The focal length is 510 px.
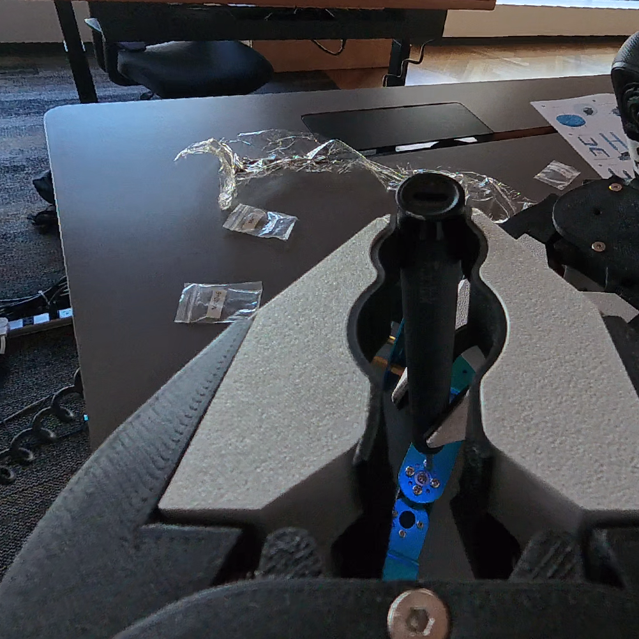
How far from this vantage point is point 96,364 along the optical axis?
1.329 ft

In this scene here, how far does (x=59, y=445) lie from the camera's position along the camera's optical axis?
150.5cm

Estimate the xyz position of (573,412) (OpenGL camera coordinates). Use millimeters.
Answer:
(38, -14, -71)

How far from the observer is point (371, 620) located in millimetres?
54

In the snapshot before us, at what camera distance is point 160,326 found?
428 mm

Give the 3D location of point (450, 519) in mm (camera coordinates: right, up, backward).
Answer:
(87, -124, -329)

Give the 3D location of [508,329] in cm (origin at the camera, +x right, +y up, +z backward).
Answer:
(3.5, -0.1, -8.8)

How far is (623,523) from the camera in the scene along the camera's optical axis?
0.06 meters

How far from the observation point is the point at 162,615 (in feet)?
0.20

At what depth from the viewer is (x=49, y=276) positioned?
192.3 centimetres

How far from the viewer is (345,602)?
0.183 ft

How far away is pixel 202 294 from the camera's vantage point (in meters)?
0.45

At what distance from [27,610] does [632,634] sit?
0.06m
